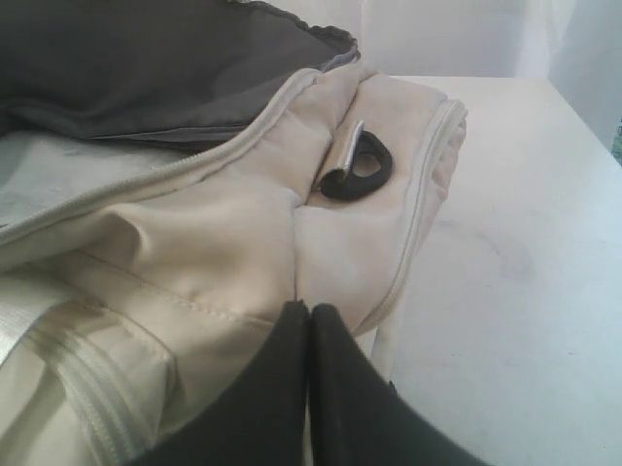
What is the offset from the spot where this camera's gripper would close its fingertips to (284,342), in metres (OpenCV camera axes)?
(-0.005, -0.007, -0.026)

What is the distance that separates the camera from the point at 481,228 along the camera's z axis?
410 mm

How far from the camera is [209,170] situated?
18.3 centimetres

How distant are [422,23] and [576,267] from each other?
0.500m

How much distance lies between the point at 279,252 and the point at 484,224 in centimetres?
30.3

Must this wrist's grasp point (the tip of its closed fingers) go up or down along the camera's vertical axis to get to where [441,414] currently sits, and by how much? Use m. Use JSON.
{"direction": "down", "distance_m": 0.081}

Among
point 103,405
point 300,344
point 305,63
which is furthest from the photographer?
point 305,63

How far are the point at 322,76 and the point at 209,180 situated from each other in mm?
116

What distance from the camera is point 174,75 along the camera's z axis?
1.436 ft

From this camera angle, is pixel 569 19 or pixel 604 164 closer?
pixel 604 164

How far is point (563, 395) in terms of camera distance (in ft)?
0.922

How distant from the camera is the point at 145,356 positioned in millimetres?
151

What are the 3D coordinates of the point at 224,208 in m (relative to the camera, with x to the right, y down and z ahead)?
(-0.029, -0.003, 0.164)

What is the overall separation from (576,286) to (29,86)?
45.1 cm

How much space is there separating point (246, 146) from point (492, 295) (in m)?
0.230

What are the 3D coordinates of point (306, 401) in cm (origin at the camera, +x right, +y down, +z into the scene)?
(-0.1, 3.7, 9.5)

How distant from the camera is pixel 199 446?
0.061 metres

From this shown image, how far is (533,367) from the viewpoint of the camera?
0.974 feet

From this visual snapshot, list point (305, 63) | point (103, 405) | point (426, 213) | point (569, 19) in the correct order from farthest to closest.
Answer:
point (569, 19) → point (305, 63) → point (426, 213) → point (103, 405)

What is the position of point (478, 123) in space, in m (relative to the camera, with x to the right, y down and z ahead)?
(0.200, -0.109, 0.573)

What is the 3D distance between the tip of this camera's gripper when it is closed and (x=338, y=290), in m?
0.044

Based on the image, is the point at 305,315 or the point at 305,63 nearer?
the point at 305,315

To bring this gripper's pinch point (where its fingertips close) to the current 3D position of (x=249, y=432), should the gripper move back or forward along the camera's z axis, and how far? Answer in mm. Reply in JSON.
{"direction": "back", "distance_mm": 55}

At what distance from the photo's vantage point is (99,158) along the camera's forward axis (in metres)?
0.376

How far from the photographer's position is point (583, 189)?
453 millimetres

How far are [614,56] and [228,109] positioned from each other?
619 millimetres

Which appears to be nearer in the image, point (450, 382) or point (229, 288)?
point (229, 288)
